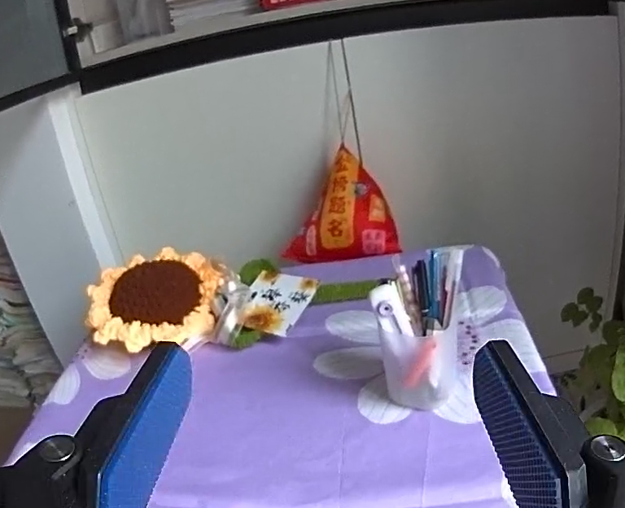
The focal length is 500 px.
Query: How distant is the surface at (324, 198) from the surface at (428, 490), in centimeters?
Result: 54.3 centimeters
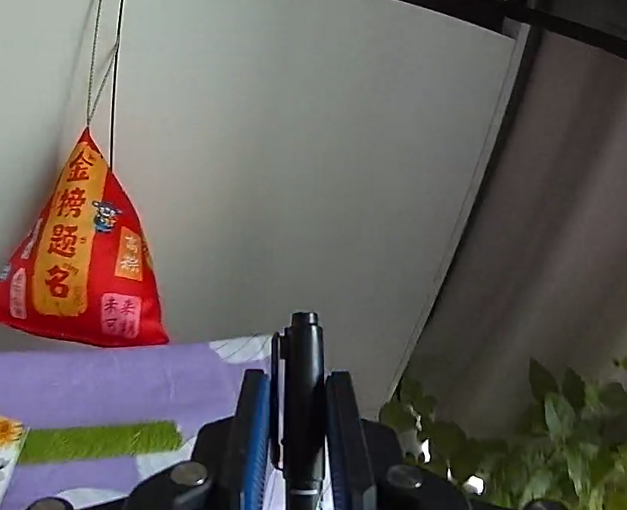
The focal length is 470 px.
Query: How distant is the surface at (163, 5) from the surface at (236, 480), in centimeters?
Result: 46.0 centimeters
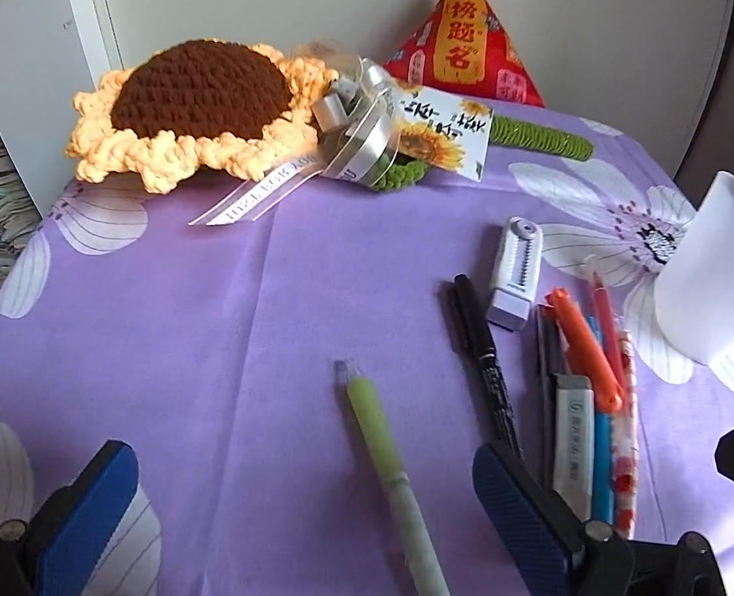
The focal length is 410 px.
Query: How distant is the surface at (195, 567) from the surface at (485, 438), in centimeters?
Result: 12.5 centimeters
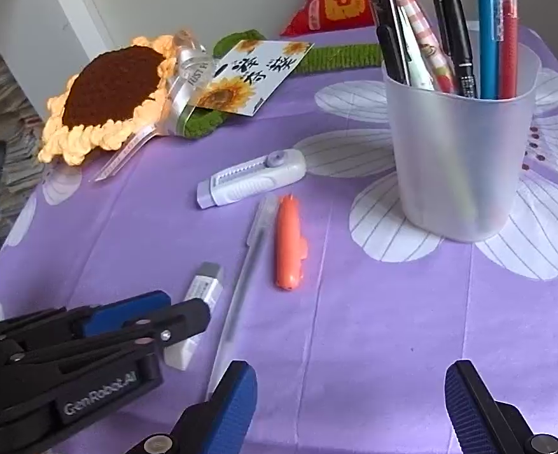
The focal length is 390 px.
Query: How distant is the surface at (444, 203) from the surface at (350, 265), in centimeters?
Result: 6.2 centimeters
